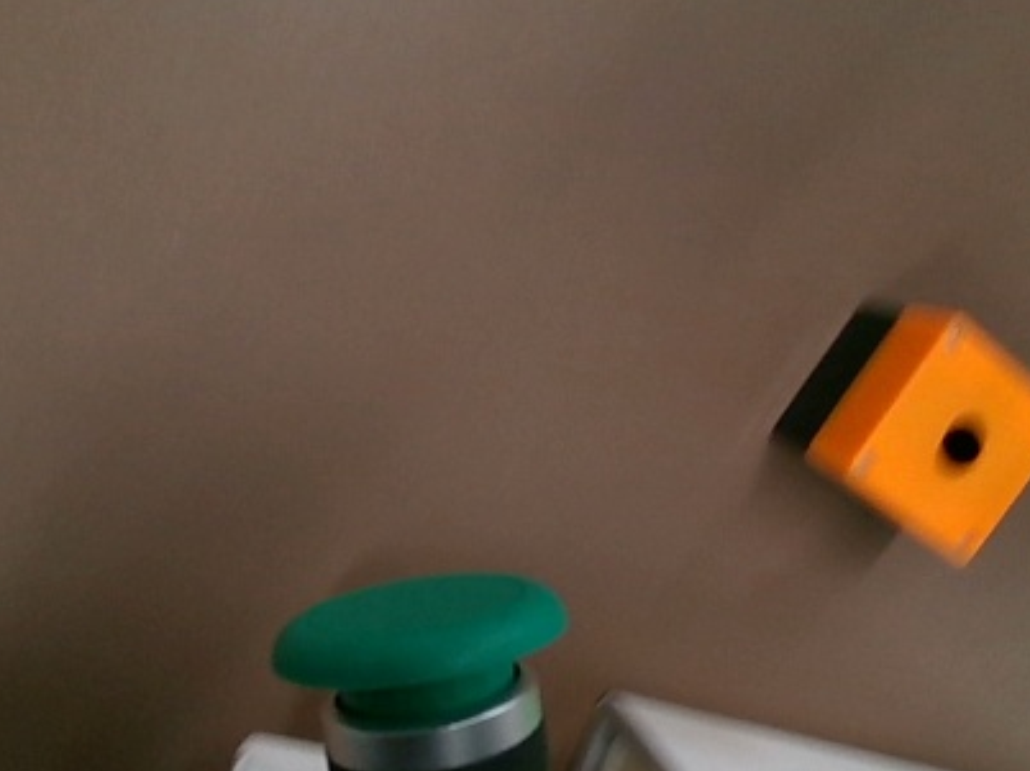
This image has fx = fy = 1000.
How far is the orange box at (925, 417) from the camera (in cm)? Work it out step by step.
True size ≈ 9.8 cm
Edge pixels: (830, 348), (1023, 488)
Size in the image = √((1023 - 830)² + (488 - 348)²) = 238 px
Depth = focal length × true size / size in the image = 1000 × 9.8 / 238 = 41.2 cm
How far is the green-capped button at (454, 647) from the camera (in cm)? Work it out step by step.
True size ≈ 3.7 cm
Edge pixels: (272, 665), (561, 637)
Size in the image = √((561 - 272)² + (665 - 637)²) = 290 px
Depth = focal length × true size / size in the image = 1000 × 3.7 / 290 = 12.8 cm
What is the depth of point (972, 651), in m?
0.51
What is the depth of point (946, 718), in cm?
51.7
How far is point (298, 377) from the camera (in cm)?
37.9
